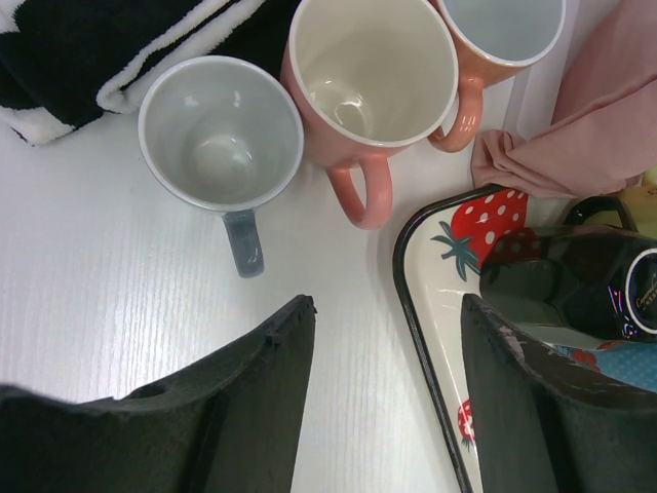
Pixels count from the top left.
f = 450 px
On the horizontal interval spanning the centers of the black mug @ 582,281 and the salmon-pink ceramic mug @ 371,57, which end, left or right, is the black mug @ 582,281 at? Right.
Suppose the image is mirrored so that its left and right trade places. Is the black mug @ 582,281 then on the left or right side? Left.
